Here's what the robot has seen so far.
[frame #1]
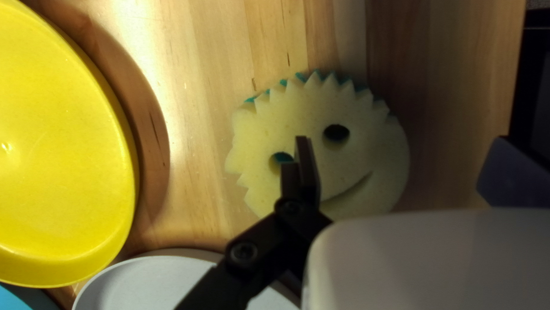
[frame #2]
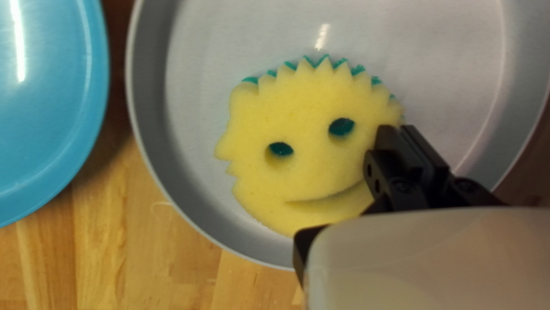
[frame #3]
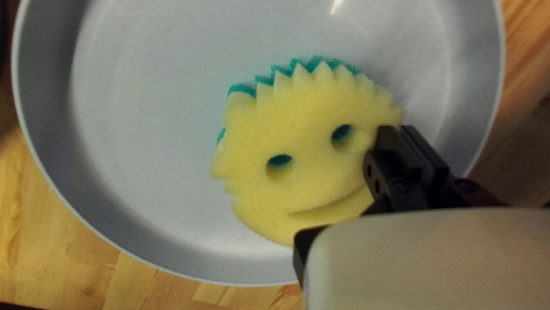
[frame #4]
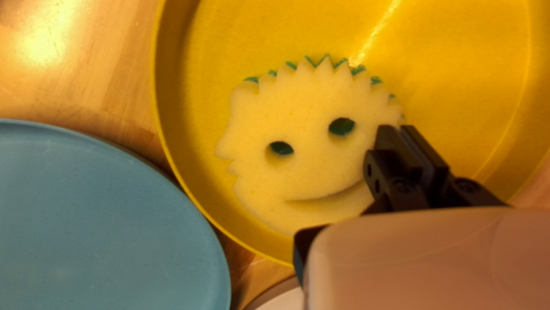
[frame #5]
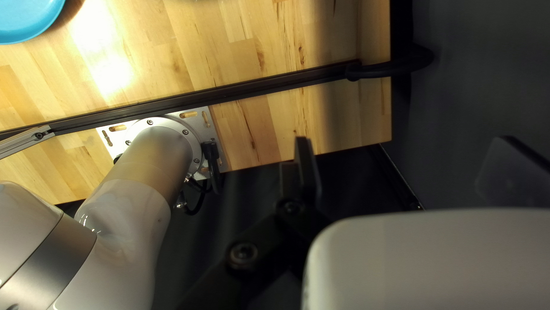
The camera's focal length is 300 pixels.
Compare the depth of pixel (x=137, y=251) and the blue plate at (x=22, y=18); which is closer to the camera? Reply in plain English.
Pixel (x=137, y=251) is nearer the lens.
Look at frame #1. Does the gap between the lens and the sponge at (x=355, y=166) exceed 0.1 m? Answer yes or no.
Yes
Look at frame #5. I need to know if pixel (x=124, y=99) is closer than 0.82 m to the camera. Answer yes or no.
Yes
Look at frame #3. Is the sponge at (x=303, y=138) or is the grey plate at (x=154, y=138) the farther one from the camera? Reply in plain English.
The grey plate is further.
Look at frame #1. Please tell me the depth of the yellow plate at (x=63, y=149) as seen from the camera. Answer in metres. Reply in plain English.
0.235 m or so.
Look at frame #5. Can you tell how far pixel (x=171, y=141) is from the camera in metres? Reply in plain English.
It's roughly 0.443 m from the lens.
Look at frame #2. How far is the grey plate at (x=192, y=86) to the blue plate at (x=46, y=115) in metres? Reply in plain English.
~0.084 m
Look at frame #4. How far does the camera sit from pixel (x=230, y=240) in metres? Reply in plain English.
It's 0.234 m away.
